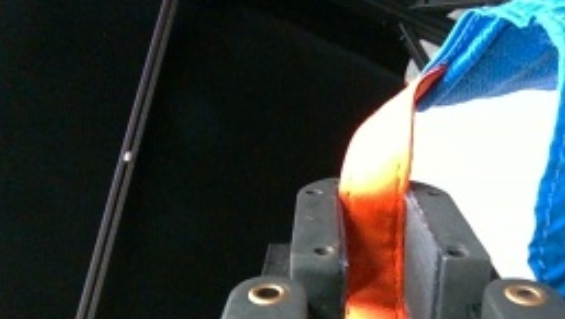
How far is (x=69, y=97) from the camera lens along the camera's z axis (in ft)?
4.388

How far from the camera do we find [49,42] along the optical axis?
1.364 m

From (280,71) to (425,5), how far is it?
0.709 metres

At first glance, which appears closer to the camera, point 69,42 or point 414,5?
point 69,42

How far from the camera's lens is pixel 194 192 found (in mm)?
1377

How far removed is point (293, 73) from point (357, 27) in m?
0.377

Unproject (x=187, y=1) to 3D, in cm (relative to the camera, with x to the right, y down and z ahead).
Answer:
(-29.5, -50.1, 158.6)

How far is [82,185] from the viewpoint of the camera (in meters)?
1.285

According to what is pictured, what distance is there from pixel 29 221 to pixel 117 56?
50.8cm

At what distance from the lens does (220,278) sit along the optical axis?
52.40 inches

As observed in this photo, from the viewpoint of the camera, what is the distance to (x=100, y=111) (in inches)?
53.31

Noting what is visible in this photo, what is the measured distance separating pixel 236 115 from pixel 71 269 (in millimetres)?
625

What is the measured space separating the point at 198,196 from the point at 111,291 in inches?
13.17

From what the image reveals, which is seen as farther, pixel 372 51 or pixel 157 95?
pixel 372 51

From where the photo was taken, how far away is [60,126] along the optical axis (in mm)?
1310

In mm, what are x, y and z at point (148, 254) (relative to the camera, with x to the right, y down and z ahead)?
(-349, 251, 1284)

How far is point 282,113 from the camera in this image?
157.0cm

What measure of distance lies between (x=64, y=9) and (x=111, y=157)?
441 mm

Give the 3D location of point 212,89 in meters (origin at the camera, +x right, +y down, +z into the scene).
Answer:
(-0.210, -0.212, 1.502)

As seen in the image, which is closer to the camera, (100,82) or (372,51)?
(100,82)

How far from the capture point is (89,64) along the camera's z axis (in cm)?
138.2
